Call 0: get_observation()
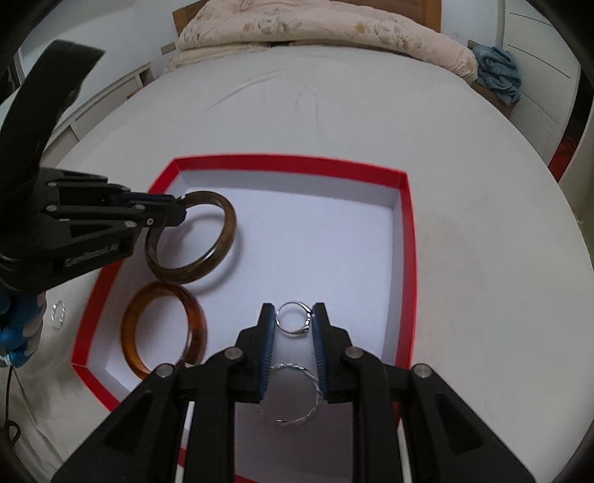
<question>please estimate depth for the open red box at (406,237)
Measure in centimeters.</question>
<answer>Estimated at 12 cm.</answer>
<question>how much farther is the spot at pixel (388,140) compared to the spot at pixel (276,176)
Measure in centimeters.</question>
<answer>by 6 cm</answer>
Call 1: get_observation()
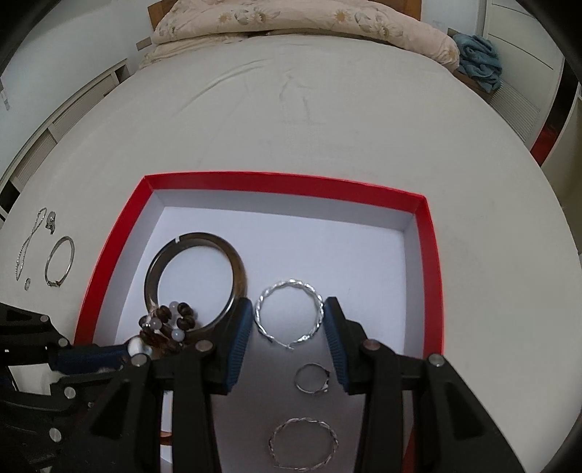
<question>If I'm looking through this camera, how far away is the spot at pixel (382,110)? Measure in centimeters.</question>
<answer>That's 25 cm.</answer>
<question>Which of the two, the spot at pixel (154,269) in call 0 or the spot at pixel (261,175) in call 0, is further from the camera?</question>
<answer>The spot at pixel (261,175) in call 0, it's more distant.</answer>
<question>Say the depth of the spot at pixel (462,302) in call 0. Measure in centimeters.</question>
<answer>12 cm.</answer>
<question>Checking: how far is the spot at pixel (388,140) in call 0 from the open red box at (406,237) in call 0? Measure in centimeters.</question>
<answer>I'd say 18 cm.</answer>
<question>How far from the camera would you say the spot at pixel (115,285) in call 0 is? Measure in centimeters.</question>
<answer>Its depth is about 14 cm.</answer>
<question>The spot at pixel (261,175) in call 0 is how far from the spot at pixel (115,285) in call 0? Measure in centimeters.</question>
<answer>It's about 15 cm.</answer>
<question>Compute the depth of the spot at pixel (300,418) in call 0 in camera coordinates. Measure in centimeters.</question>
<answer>Close to 10 cm.</answer>
